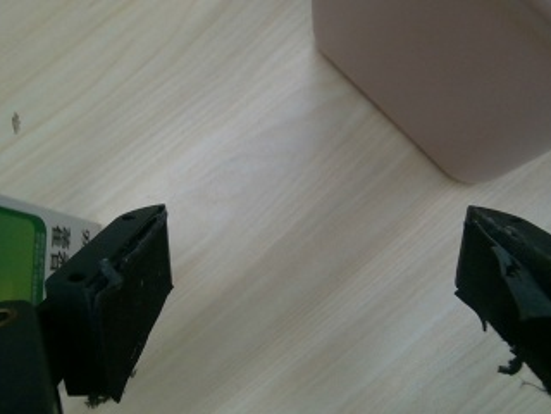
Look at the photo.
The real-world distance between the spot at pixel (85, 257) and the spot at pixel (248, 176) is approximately 7 inches.
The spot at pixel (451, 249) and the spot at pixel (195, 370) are 6 inches apart.
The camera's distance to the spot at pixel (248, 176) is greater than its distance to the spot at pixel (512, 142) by 3 inches.
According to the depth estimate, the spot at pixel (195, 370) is 8 inches from the camera.
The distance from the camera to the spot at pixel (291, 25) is 10 inches.
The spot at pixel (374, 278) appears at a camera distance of 8 inches.
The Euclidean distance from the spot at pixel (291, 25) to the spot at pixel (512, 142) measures 6 inches.
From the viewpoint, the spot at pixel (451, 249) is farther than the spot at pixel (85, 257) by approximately 5 inches.
